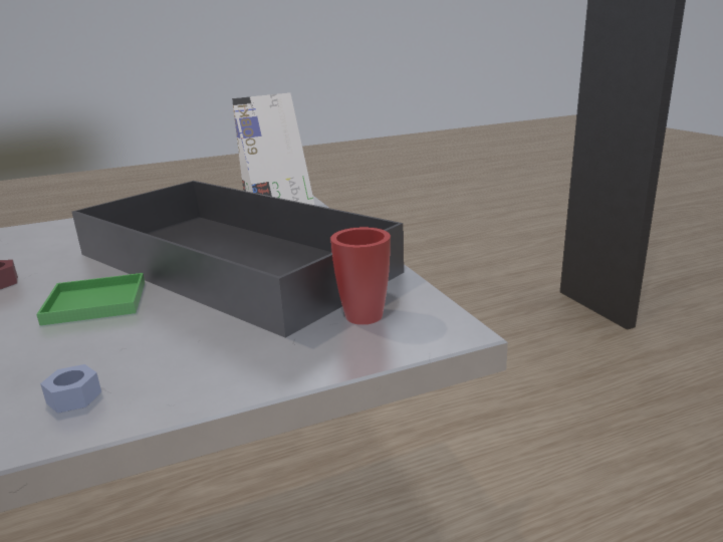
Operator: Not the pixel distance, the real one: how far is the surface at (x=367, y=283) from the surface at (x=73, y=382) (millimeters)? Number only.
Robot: 234
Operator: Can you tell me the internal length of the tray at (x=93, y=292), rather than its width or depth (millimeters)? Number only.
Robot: 79
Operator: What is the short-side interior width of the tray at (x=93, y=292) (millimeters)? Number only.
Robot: 69
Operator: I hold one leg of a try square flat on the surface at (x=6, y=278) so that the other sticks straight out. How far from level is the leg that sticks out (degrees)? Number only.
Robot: 0
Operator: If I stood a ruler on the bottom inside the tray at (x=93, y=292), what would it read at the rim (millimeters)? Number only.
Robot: 9
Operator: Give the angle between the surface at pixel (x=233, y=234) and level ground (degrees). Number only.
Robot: 0
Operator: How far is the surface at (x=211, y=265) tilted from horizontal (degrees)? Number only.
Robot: 90
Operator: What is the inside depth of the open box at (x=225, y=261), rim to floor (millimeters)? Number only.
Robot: 51
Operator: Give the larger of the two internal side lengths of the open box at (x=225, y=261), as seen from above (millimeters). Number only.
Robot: 347
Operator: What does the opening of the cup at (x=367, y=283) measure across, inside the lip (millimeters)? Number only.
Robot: 41
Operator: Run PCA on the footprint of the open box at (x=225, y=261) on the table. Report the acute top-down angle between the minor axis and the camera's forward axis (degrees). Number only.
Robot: 40
